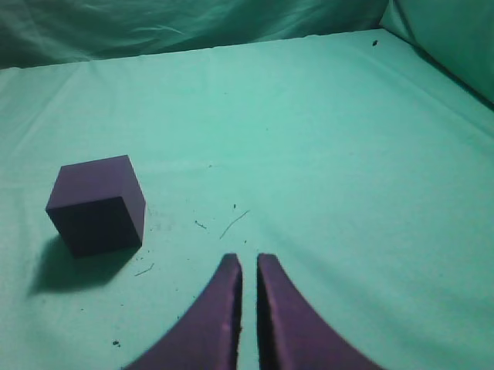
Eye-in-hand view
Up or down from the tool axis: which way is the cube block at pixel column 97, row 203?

Down.

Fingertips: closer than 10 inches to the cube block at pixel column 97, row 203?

Yes.

